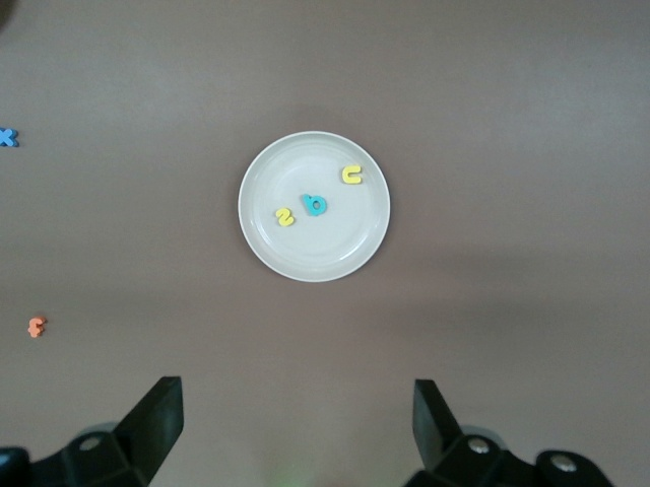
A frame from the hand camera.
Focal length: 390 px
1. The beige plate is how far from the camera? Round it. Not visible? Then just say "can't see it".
I'd estimate 21 inches.
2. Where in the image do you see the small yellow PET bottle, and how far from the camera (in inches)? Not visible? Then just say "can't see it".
can't see it
